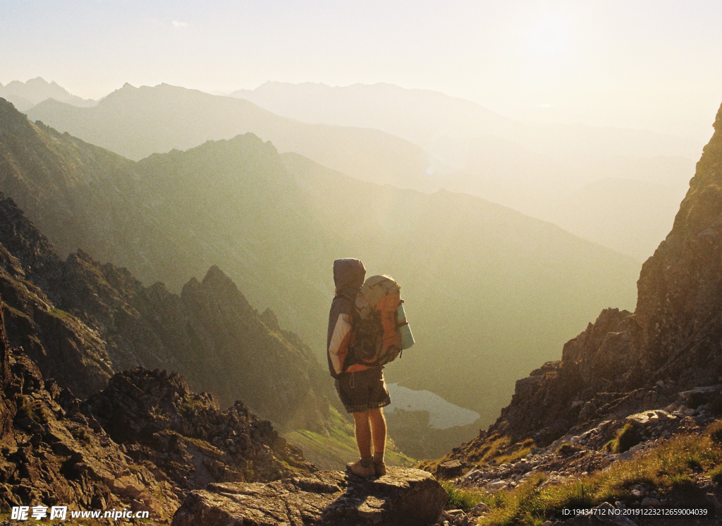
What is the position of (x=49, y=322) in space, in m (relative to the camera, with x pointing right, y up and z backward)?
(-50.46, -9.60, -74.88)

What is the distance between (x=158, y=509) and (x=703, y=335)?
846 inches

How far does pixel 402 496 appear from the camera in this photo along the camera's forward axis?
27.9 ft

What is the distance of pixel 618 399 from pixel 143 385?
116ft

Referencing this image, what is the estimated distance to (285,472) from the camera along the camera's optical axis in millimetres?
39562

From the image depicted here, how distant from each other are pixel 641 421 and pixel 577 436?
6412 mm

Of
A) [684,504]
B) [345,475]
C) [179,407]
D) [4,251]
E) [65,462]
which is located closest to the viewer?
[684,504]

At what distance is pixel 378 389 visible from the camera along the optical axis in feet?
29.7

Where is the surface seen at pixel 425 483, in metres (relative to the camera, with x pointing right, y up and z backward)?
(1.26, -4.29, -9.01)

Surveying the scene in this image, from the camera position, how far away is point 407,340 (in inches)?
357

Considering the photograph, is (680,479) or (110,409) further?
(110,409)

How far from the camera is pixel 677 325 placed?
21250mm

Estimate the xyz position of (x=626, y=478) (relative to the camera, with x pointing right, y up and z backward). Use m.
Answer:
(4.51, -3.66, -7.85)

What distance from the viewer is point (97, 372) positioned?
244ft

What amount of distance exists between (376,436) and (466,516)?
222 centimetres

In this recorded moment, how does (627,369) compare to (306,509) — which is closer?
(306,509)

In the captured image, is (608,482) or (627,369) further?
(627,369)

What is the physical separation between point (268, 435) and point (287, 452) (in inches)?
116

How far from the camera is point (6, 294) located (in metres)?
71.4

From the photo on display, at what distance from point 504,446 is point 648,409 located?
41.9 ft

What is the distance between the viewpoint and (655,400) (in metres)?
18.0

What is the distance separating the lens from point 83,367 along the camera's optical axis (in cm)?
7344

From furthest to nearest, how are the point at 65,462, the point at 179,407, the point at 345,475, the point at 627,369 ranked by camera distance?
the point at 179,407, the point at 627,369, the point at 65,462, the point at 345,475
